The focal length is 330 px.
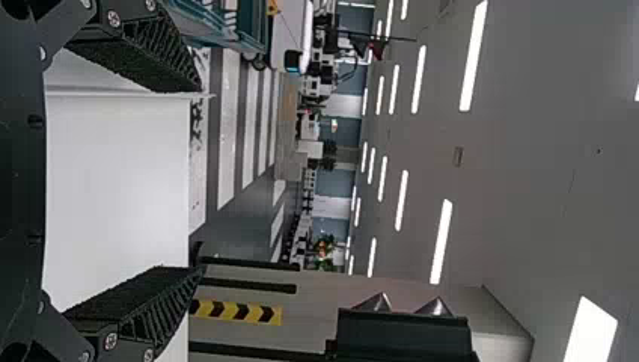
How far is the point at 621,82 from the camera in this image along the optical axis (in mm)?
1888

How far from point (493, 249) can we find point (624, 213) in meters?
1.391

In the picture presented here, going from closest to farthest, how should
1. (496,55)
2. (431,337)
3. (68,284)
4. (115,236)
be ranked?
1. (68,284)
2. (115,236)
3. (431,337)
4. (496,55)

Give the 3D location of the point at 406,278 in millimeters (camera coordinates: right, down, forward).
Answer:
(1543, 1766, 5820)

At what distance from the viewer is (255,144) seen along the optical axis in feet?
15.393

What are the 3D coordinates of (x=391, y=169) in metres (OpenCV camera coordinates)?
(1.745, -0.237, 7.998)

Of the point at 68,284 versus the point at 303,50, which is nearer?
the point at 68,284

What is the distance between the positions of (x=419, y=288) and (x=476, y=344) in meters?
0.708

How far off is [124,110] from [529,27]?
11.378 feet

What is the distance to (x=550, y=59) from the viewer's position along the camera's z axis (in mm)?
2537

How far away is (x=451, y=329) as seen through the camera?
1733 millimetres

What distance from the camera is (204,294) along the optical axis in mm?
2580

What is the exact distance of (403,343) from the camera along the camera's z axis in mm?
1718

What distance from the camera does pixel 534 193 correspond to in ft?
8.452

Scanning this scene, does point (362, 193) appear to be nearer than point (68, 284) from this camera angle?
No

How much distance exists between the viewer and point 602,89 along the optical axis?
2020 millimetres

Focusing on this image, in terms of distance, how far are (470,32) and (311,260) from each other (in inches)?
310.92

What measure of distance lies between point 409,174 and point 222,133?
4.254m

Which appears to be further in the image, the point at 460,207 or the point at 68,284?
the point at 460,207

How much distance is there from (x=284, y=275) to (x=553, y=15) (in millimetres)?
3155

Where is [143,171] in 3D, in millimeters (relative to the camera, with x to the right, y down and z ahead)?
(-266, -12, 493)

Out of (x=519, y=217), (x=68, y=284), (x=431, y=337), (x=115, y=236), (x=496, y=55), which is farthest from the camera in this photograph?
(x=496, y=55)

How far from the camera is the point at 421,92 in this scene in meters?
6.144
